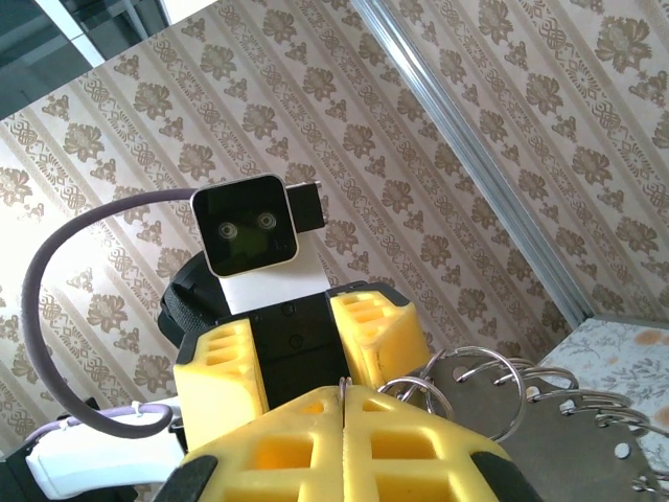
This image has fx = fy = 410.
Checking point (551, 74) against point (18, 479), the one with less depth is point (18, 479).
From the look of it, point (233, 395) is eleven centimetres from the camera.
The additional distance from the camera to point (359, 18), beyond point (160, 442), is fifty-three centimetres.
Relative to the camera, point (432, 103) sits at a depth of eighty-three centimetres.
